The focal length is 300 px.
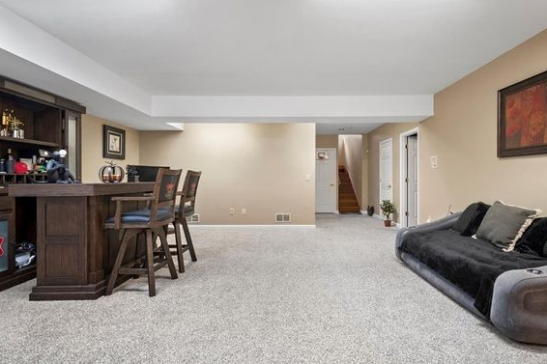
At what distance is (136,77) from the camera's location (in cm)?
420

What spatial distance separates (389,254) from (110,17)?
4194 mm

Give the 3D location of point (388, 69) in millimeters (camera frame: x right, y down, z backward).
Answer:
(1453, -1432, -3683)

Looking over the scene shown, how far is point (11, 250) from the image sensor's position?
3.17 m

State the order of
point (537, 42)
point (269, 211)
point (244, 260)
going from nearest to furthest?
point (537, 42), point (244, 260), point (269, 211)

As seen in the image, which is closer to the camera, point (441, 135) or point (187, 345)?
point (187, 345)

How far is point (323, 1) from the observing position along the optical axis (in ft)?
7.61

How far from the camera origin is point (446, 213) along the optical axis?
14.5ft

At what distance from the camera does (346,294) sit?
268cm

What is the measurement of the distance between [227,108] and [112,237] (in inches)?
109

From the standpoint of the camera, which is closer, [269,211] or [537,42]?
[537,42]

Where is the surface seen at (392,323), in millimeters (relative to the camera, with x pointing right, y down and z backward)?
(867, 1028, -2121)

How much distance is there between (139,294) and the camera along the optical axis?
2811mm

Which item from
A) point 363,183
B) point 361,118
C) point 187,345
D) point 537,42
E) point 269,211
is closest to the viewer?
point 187,345

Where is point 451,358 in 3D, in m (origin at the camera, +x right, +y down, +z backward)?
(1.04, 1.03, -1.69)

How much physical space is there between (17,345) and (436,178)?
5.21 m

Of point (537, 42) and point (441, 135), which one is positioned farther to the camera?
point (441, 135)

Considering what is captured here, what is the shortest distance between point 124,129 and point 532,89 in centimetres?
656

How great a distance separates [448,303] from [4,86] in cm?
476

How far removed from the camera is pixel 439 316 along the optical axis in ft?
7.30

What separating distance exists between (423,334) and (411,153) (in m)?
5.06

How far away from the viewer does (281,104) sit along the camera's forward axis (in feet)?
16.2

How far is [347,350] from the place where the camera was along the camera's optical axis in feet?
5.93
